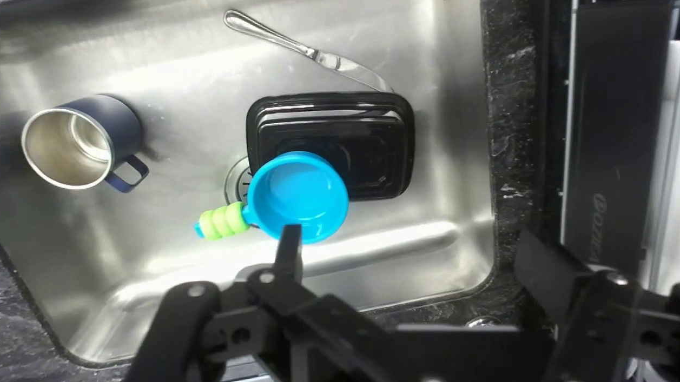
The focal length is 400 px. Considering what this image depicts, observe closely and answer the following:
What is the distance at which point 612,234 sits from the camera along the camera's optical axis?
0.304 metres

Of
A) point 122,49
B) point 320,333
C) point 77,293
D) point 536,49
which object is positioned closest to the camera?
point 320,333

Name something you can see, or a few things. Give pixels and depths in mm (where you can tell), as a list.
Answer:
- navy mug (84, 141): 499 mm
- knife (306, 49): 485 mm
- blue pan (300, 192): 496 mm
- upturned-looking black container (339, 168)

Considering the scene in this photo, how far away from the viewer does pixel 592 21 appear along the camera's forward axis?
28.1cm

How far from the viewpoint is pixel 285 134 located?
0.483 m

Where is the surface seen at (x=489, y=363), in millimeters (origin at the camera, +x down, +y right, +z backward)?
(37, 32, -86)

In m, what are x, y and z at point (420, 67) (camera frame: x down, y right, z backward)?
(-0.156, 0.102, -0.503)

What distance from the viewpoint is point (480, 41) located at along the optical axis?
0.379 metres

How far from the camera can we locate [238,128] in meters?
0.523

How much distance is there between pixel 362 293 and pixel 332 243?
9.5 centimetres

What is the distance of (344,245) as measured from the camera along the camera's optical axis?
0.595 meters

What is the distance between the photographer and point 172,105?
505mm

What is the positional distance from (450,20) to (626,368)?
43.9 centimetres

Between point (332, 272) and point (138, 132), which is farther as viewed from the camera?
point (332, 272)

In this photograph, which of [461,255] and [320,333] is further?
[461,255]

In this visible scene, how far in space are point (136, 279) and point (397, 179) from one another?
417mm

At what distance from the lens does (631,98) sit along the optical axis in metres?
0.260

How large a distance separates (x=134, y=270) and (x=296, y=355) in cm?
58.5
